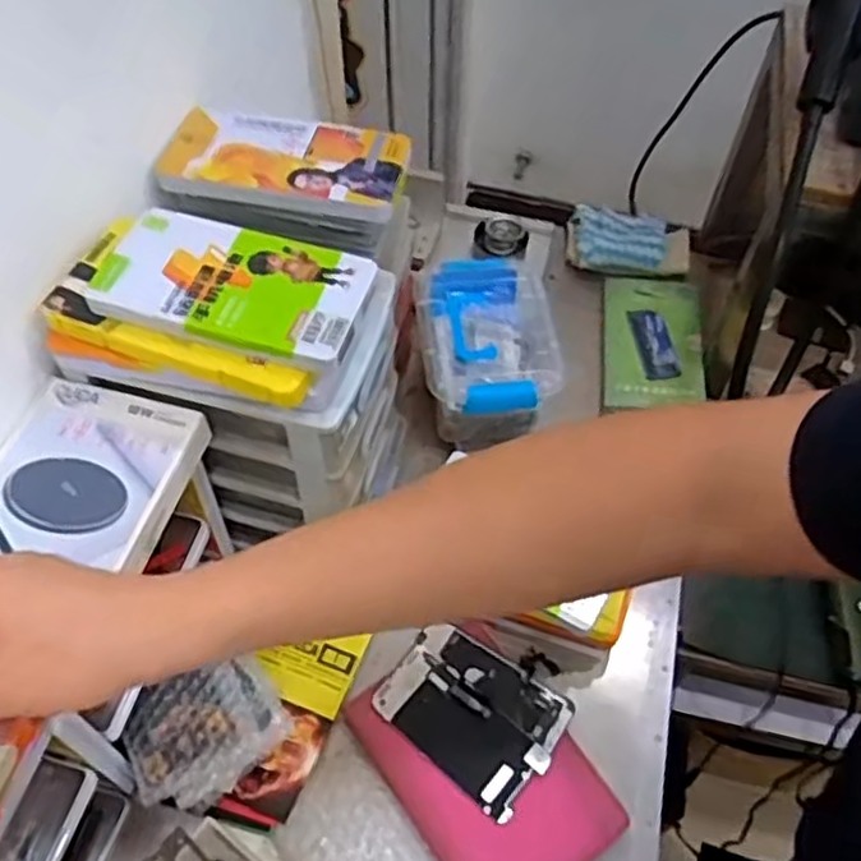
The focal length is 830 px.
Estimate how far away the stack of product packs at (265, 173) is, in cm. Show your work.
Opposite edges: (166, 143), (404, 199)
Actual size: about 20.7 cm
Size in the image = sqrt((404 - 166)^2 + (199 - 143)^2) = 244 px
Distance = focal length * actual size / size in the image = 830 * 20.7 / 244 = 70.4 cm
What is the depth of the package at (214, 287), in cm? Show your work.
Opposite edges: (106, 256), (356, 317)
Actual size: about 17.6 cm
Size in the image = sqrt((356 - 106)^2 + (317 - 256)^2) = 257 px
Distance = focal length * actual size / size in the image = 830 * 17.6 / 257 = 56.8 cm
